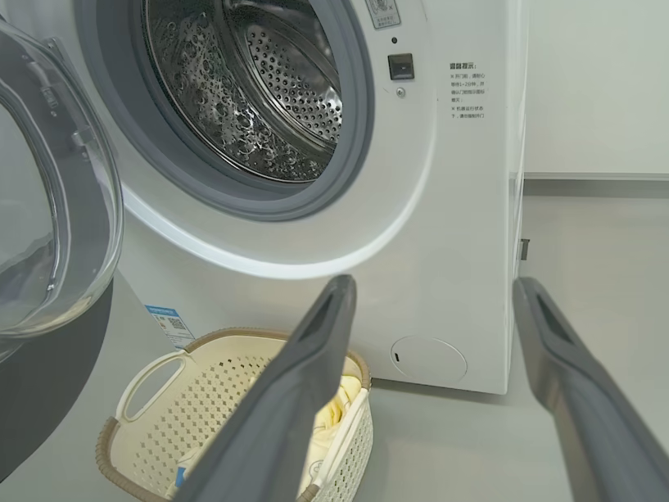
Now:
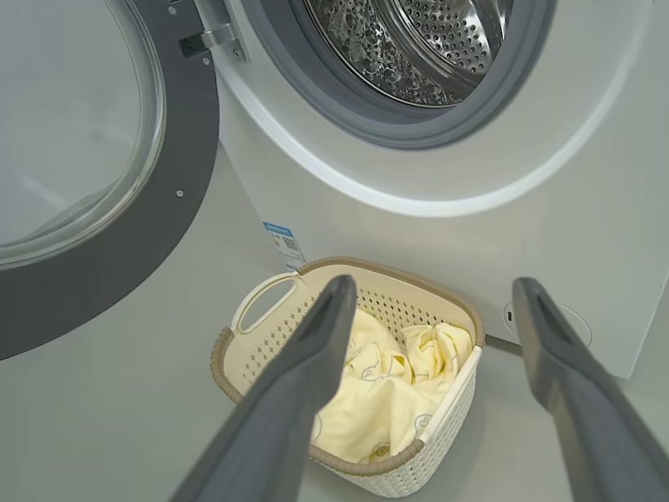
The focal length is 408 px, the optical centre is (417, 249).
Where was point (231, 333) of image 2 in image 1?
[116, 423]
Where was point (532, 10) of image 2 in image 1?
[357, 108]
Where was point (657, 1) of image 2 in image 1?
[440, 100]
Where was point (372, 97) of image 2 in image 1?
[244, 177]
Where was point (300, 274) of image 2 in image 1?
[188, 352]
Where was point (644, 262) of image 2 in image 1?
[486, 293]
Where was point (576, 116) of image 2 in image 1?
[408, 184]
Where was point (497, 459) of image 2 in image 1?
[400, 494]
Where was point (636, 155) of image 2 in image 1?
[456, 210]
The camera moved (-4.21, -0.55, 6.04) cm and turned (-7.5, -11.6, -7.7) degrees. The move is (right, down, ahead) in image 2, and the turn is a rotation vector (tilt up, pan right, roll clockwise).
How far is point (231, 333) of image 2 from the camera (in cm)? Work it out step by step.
Same point in image 1: (116, 423)
Lens distortion: too large to triangulate
Estimated depth ≈ 45.3 cm
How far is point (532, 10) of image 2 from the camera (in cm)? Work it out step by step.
Same point in image 1: (357, 108)
Lens distortion: small
Corrected for the turn = (357, 108) rotated by (7.5, 11.6, 7.7) degrees = (463, 44)
Shift in x = 463 − 532 = -69 px
Pixels from centre = 463 − 417 = 46 px
Depth = (focal length × move right − pixels from centre × move ahead) ÷ shift = (408 × (-4.21) − 46 × 6.04) ÷ (-69) = (-1717.68 − 277.84) ÷ (-69) = -1995.52 ÷ (-69) = 28.9 cm
